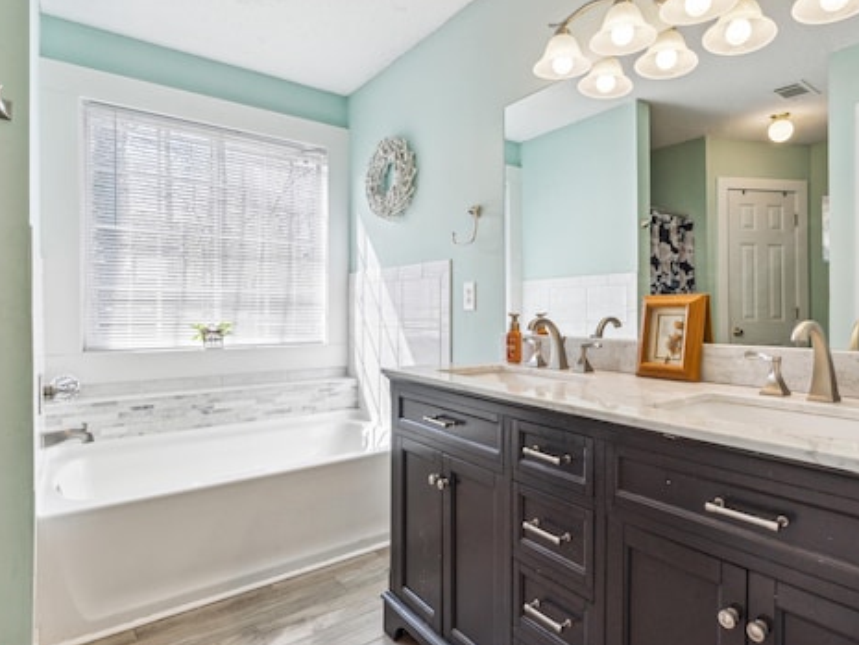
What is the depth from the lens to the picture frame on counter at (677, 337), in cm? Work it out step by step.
Opposite edges: (672, 294), (672, 380)
Actual size across the view: about 25.6 cm
Size in the image = 380 - 294 = 86 px
Focal length: about 540 px
Depth = focal length * actual size / size in the image = 540 * 25.6 / 86 = 160.7 cm
